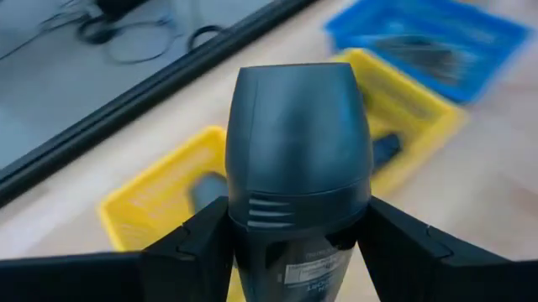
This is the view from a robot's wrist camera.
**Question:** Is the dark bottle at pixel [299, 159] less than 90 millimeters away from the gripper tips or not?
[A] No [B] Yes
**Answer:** B

